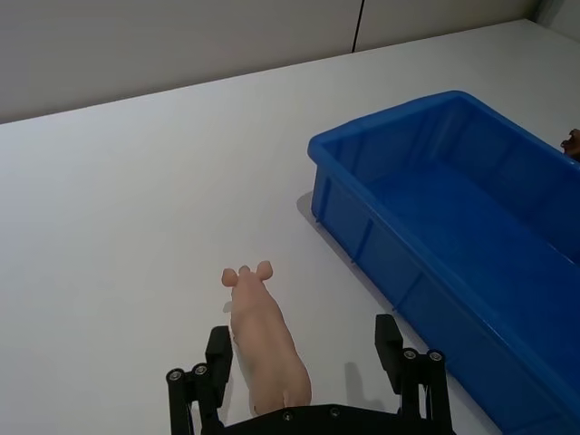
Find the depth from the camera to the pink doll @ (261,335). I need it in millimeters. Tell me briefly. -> The depth is 188 mm.
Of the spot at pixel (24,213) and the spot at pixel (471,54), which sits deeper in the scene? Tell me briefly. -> Farther: the spot at pixel (471,54)
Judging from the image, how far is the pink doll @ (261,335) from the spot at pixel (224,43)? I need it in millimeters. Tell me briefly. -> Close to 351 mm.
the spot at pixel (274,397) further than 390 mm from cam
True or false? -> false
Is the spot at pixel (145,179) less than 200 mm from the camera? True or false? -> false
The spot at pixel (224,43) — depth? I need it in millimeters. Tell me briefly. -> Estimated at 414 mm.
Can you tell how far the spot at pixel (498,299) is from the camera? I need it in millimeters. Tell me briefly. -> Around 263 mm.
